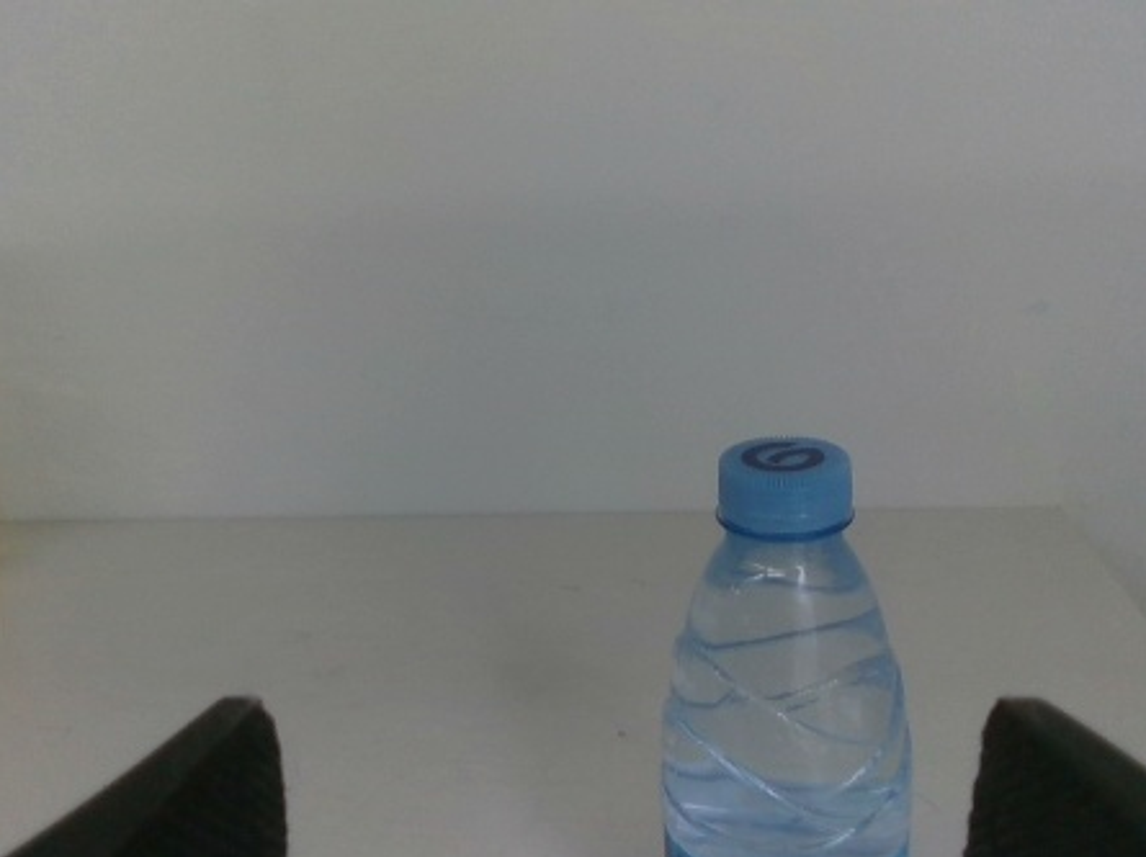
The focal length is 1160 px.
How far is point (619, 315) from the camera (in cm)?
62.6
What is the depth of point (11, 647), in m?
0.558
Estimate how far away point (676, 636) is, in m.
0.541
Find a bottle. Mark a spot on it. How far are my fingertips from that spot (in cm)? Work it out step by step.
Where the fingertips would meet: pixel (632, 774), depth ~ 11.9 cm
Bottle: pixel (784, 742), depth ~ 27.7 cm
Ahead = object depth - fingertip depth = 27.7 - 11.9 = 15.8 cm
Right of the fingertips ~ 4.5 cm
Down from the fingertips ~ 3.4 cm
Distance = sqrt(ahead**2 + right**2 + down**2) = sqrt(15.8**2 + 4.5**2 + 3.4**2) = 16.8 cm
